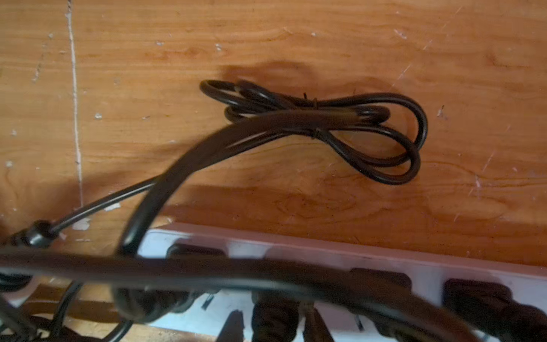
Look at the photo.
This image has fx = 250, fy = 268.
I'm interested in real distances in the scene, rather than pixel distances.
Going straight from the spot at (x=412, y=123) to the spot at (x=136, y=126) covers 165mm.
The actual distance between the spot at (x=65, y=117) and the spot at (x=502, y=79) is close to 264mm.
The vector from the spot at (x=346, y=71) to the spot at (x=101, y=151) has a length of 155mm.
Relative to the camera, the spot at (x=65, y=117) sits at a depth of 159mm.
